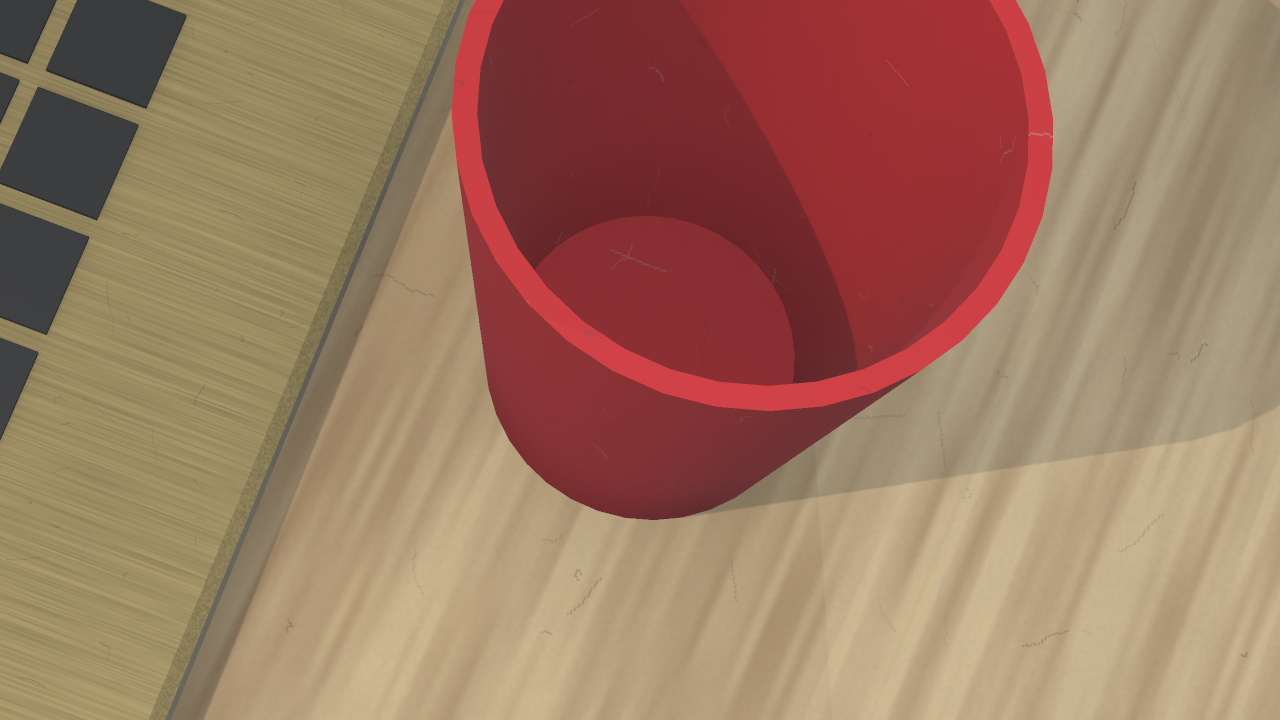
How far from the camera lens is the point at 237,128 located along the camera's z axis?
43.2cm

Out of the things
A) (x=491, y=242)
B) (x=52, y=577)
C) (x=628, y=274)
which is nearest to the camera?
(x=491, y=242)

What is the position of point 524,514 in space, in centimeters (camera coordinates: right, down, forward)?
(-1.7, 2.3, 43.4)

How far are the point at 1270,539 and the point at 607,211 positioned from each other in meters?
0.115

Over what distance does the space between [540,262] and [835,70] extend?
0.237ft

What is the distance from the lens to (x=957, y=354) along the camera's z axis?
0.449 meters

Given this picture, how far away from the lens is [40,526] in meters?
0.413

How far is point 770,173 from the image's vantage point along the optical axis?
1.378ft

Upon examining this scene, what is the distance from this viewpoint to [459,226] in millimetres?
445

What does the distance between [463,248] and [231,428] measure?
0.049 m

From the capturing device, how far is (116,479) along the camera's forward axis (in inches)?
16.38

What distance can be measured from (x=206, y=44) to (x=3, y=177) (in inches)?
1.45

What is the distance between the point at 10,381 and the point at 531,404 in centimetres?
8.3

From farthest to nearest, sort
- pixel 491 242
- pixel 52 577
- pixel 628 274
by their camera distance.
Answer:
pixel 628 274
pixel 52 577
pixel 491 242

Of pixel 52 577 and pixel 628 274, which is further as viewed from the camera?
pixel 628 274

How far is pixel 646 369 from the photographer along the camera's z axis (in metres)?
0.329

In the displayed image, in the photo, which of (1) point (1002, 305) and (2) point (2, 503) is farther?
(1) point (1002, 305)

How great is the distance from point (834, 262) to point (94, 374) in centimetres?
10.9

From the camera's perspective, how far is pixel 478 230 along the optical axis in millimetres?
333

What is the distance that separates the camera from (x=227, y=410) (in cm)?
42.1

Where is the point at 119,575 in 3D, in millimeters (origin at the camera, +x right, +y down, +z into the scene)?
(-75, 31, 412)

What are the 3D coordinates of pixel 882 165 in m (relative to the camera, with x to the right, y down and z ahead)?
(0.033, -0.027, 0.391)
